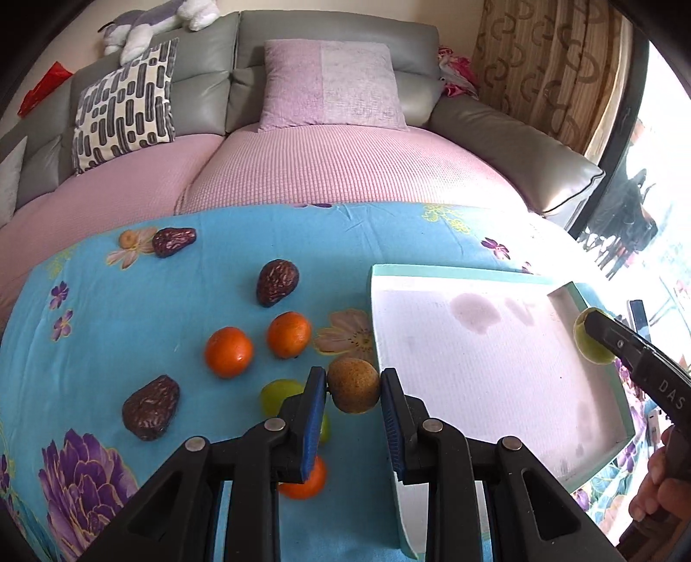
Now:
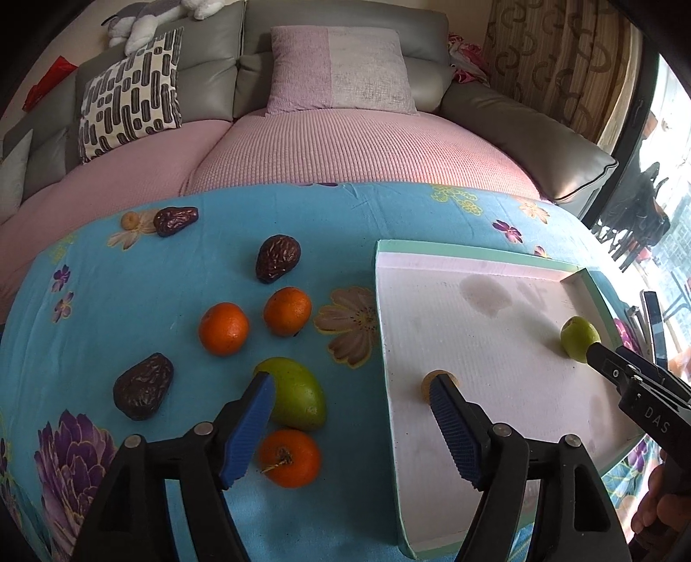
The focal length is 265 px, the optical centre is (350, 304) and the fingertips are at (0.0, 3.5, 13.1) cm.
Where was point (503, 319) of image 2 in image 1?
[492, 335]
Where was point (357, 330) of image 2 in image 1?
[355, 351]
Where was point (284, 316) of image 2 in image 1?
[287, 339]
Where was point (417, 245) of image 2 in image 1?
[410, 268]
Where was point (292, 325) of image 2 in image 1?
[294, 348]
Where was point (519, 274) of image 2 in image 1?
[507, 291]
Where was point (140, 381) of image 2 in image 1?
[149, 403]
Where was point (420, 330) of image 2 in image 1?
[414, 349]
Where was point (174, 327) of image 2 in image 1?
[178, 350]
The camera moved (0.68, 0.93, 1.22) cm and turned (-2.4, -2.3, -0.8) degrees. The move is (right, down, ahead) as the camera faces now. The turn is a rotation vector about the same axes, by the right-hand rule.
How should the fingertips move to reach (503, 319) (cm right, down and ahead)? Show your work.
Match in image 1: (492, 335)
Lens distortion: too large to triangulate
Depth by eye ≈ 21.7 cm
Right of the camera ≈ 14.3 cm
Down from the camera ≈ 1.3 cm
From the fingertips = (right, down, depth) - fingertips = (14.3, 1.3, 21.7) - (0.0, 3.5, 13.1) = (14.3, -2.2, 8.6) cm
Would the fingertips close on that exact spot? no
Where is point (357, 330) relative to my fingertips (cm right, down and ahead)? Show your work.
Match in image 1: (355, 351)
Lens distortion: small
Corrected for the turn = (355, 351) rotated by (2.4, 2.3, 0.8) degrees = (365, 340)
Parallax in y = 340 - 330 = 10 px
Pixels from centre = 340 - 304 = 36 px
Depth = (focal length · move down - pixels from centre · move ahead) / parallax = (265 · 0.93 - 36 · 1.22) / 10 = (246.45 - 43.92) / 10 = 202.53 / 10 = 20.3 cm
Right of the camera = (x - centre x) · depth / focal length = (357 - 350) · 20.3 / 265 = 0.5 cm
Down from the camera = (y - centre y) · depth / focal length = (330 - 304) · 20.3 / 265 = 2.0 cm
From the fingertips = (right, down, depth) - fingertips = (0.5, 2.0, 20.3) - (0.0, 3.5, 13.1) = (0.5, -1.5, 7.2) cm
Would the fingertips close on that exact spot? no
